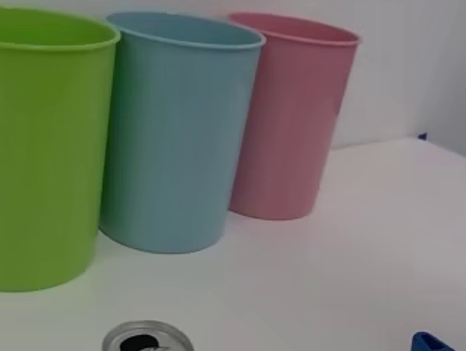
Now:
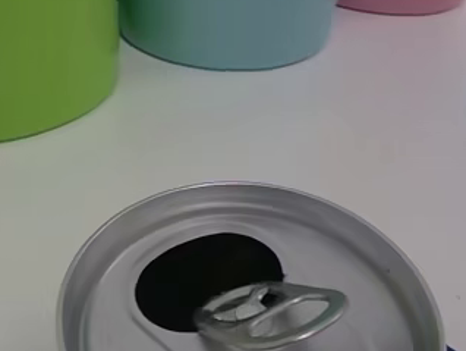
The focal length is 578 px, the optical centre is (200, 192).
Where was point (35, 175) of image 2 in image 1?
[52, 311]
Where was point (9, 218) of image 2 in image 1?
[40, 334]
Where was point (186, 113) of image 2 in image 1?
[135, 279]
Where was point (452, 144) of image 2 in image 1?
[280, 304]
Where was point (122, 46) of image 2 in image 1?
[99, 235]
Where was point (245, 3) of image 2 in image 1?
[172, 218]
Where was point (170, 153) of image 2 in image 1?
[125, 302]
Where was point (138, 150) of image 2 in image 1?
[107, 300]
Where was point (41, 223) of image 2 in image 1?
[57, 337]
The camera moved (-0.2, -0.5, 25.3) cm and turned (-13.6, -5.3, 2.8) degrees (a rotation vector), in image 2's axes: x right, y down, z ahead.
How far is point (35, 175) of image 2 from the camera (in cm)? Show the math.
Same point in image 1: (52, 311)
Lens distortion: small
Without the rotation = (52, 311) rotated by (13.6, 5.3, -2.8) degrees = (113, 177)
Shift in x = 113 - 35 = 78 px
Pixels from centre = 113 - 200 = -87 px
Depth = (focal length * move right - pixels from centre * move ahead) / shift = (578 * (-0.2) - (-87) * 25.3) / 78 = (-115.6 - (-2201.1)) / 78 = 2085.5 / 78 = 26.7 cm
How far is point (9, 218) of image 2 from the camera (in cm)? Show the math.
Same point in image 1: (40, 334)
Lens distortion: small
Without the rotation = (40, 334) rotated by (13.6, 5.3, -2.8) degrees = (104, 199)
Shift in x = 104 - 9 = 95 px
Pixels from centre = 104 - 200 = -96 px
Depth = (focal length * move right - pixels from centre * move ahead) / shift = (578 * (-0.2) - (-96) * 25.3) / 95 = (-115.6 - (-2428.8)) / 95 = 2313.2 / 95 = 24.3 cm
